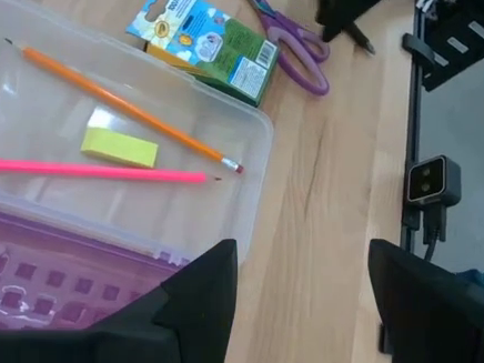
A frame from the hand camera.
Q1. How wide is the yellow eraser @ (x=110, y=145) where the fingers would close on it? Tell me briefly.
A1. Around 0.8 inches across.

